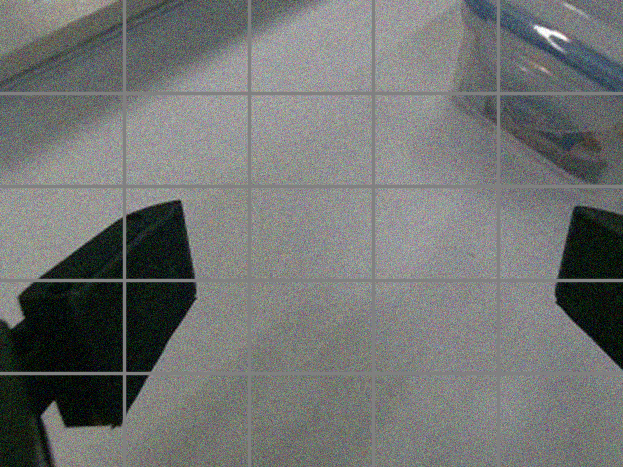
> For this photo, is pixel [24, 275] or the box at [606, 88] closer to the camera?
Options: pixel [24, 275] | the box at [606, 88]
the box at [606, 88]
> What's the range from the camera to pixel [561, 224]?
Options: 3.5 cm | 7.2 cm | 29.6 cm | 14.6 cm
14.6 cm
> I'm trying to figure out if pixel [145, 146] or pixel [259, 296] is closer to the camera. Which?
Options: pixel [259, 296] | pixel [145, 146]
pixel [259, 296]
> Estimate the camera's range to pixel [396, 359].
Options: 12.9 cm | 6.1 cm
12.9 cm
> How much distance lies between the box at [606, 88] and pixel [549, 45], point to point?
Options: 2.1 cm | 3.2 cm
2.1 cm
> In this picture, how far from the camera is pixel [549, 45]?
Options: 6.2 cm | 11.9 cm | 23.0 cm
11.9 cm
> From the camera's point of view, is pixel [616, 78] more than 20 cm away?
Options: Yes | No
No
